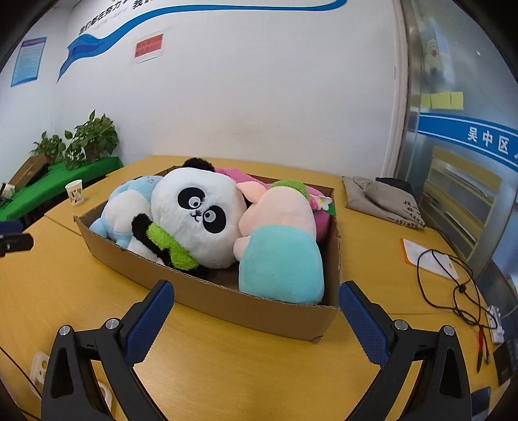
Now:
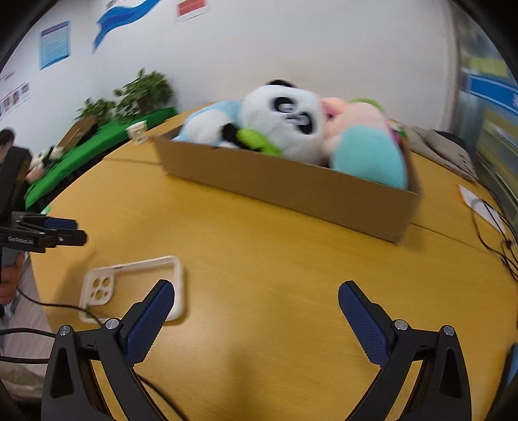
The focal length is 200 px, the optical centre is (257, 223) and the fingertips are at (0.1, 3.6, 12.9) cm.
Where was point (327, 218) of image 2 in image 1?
[239, 323]
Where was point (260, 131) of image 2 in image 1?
[167, 230]
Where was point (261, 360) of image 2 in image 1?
out of view
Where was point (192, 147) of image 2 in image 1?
[105, 242]
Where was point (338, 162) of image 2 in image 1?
[244, 276]
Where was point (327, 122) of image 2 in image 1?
[241, 214]
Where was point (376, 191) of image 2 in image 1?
[284, 308]
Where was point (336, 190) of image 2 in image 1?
[240, 307]
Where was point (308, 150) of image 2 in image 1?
[217, 250]
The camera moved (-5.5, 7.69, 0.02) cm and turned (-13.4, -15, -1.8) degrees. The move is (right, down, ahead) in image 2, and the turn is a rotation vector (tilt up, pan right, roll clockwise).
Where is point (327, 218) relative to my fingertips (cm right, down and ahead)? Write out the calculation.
Same point in image 1: (239, 323)
Lens distortion: too large to triangulate
Depth by eye: about 25.0 cm
Right of the camera: about 9.2 cm
Down from the camera: about -0.6 cm
From the fingertips = (right, down, depth) - fingertips = (9.2, -0.6, 25.0) - (0.1, 3.6, 12.9) = (9.1, -4.2, 12.1) cm
Between the fingers? no
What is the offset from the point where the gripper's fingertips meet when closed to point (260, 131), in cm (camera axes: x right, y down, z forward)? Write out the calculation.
Same point in image 1: (167, 230)
Lens distortion: too large to triangulate
Depth by eye: about 25.5 cm
Right of the camera: about 0.4 cm
Down from the camera: about -12.7 cm
From the fingertips = (right, down, depth) - fingertips = (0.4, -12.7, 25.5) - (0.1, 3.6, 12.9) = (0.3, -16.3, 12.6) cm
Between the fingers? no
